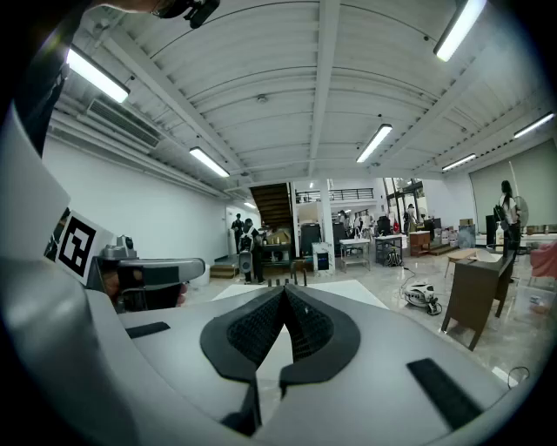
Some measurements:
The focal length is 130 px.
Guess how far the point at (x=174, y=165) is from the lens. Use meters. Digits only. 2.484
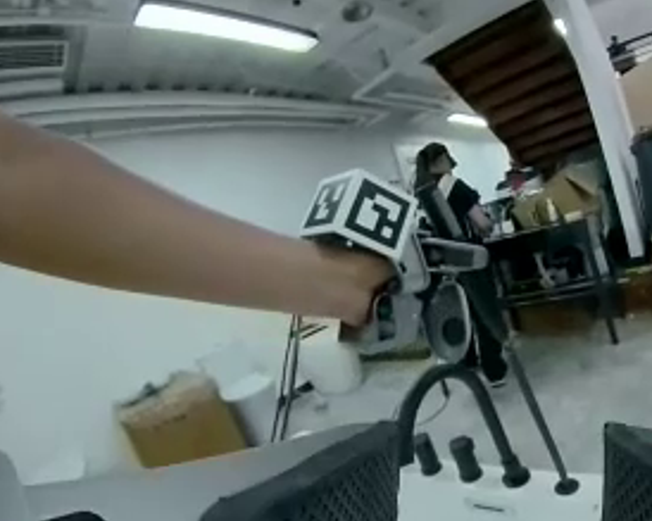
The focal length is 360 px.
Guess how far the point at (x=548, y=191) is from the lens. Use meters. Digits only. 2.270
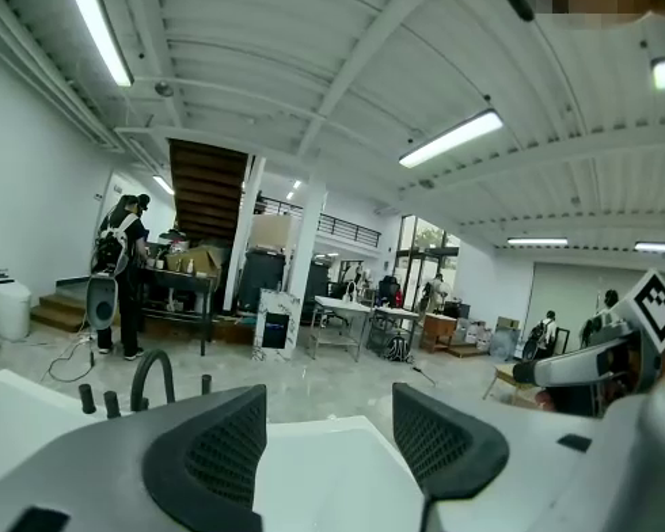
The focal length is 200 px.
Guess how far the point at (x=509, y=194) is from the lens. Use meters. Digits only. 2.587
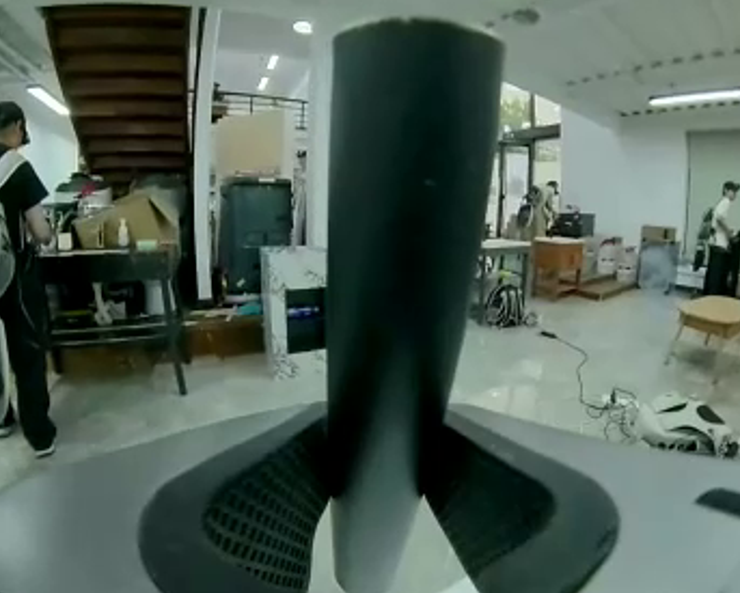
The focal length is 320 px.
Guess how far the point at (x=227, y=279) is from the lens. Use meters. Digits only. 2.460
